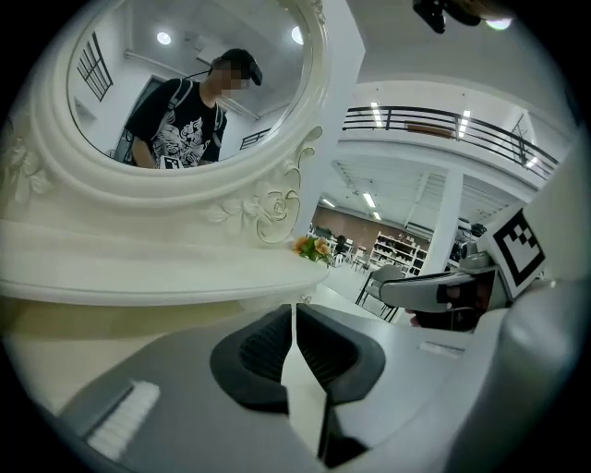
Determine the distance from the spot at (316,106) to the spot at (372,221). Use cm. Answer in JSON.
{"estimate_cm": 506.9}
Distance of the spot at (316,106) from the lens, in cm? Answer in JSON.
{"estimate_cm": 24.3}
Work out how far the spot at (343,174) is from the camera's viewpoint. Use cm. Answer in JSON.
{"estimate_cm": 332.5}
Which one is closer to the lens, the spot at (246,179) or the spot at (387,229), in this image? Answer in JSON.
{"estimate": "spot at (246,179)"}
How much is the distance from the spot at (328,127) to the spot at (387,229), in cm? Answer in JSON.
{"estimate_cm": 519.7}
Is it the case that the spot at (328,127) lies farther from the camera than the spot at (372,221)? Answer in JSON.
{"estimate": false}
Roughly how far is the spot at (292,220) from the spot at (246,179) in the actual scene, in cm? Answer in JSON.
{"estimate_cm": 14.1}
